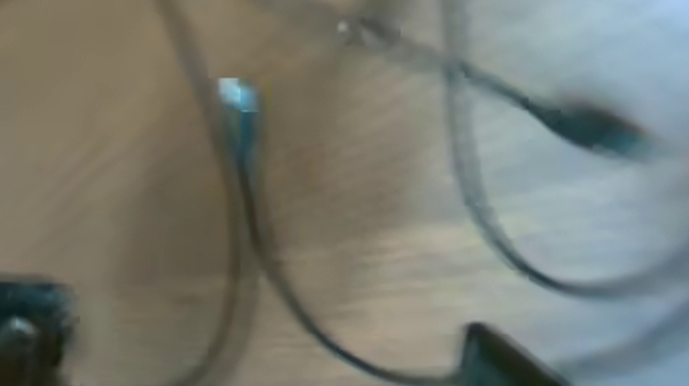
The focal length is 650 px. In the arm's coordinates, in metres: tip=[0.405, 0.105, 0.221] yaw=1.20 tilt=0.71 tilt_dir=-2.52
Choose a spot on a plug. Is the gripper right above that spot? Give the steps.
Plug: at (589, 127)
Going straight down, the gripper lands at: (579, 169)
Error right in the picture ≈ 0.004 m
Error up in the picture ≈ 0.020 m
Picture right, in the arm's axes = (cos(yaw), sin(yaw)) = (cos(1.20), sin(1.20)) = (0.362, 0.932)
Picture up, in the arm's axes = (-sin(yaw), cos(yaw)) = (-0.932, 0.362)
Move = error right × picture right + error up × picture up = 0.004 × (0.362, 0.932) + 0.020 × (-0.932, 0.362) = (-0.017, 0.011) m
Goal = tip + move = (0.405, 0.105) + (-0.017, 0.011) = (0.388, 0.116) m
Distance to move = √((-0.017)² + 0.011²) = 0.02025 m
Lined up (within 0.02 m)? 0.02025 ≥ 0.02, so no
